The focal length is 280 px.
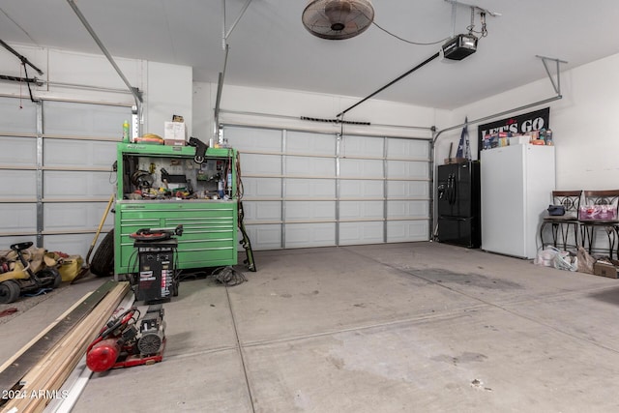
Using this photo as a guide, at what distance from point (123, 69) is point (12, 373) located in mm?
4346

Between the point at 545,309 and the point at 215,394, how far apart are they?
2.87 meters

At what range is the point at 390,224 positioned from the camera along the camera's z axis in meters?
6.50

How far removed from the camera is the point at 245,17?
3.33 meters

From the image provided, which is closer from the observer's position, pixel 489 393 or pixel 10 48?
pixel 489 393

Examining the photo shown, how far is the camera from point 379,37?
12.2 feet

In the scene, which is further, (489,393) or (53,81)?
(53,81)

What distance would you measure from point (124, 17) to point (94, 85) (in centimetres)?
146

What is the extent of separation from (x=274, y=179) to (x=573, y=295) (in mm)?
4643

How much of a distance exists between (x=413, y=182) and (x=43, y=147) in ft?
22.9

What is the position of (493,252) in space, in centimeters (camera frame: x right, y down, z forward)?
(347, 88, 519)

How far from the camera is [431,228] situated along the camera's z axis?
22.3 ft

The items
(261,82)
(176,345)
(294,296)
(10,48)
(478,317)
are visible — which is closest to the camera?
(176,345)

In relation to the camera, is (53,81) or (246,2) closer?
(246,2)

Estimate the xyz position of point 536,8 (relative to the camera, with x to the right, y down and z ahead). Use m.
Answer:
(2.55, -2.23, 3.09)

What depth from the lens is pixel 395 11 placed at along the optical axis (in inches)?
125

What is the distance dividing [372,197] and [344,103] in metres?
2.20

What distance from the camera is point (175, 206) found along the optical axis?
337 cm

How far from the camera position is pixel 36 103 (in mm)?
4020

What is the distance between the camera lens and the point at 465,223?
568 cm

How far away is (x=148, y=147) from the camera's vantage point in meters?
3.37

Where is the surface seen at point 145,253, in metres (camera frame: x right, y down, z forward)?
(-1.52, 0.44, 2.54)

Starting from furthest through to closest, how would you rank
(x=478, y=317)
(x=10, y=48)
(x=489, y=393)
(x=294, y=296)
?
(x=10, y=48), (x=294, y=296), (x=478, y=317), (x=489, y=393)
